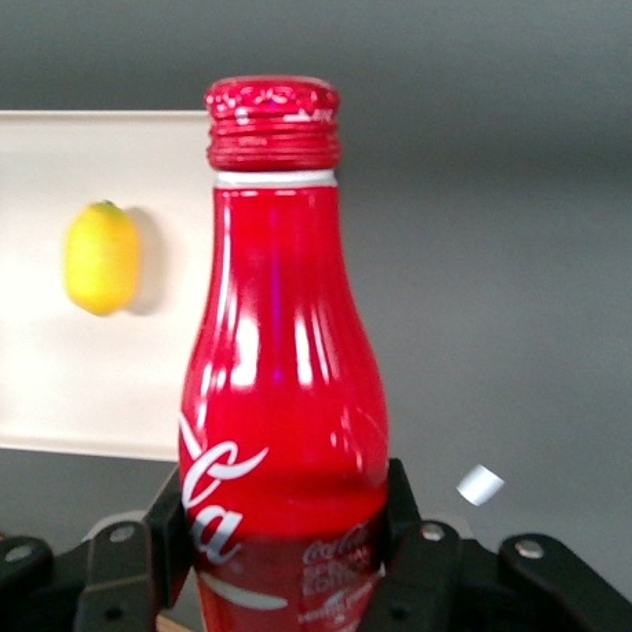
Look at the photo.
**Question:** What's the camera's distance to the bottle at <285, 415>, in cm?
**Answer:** 11.5 centimeters

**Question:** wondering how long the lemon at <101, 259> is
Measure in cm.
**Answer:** 7.9 centimeters

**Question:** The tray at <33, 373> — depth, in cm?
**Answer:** 42.4 centimeters

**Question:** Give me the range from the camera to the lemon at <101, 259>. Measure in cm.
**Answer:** 35.2 centimeters

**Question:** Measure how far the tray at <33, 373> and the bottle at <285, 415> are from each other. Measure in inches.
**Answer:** 15.0 inches

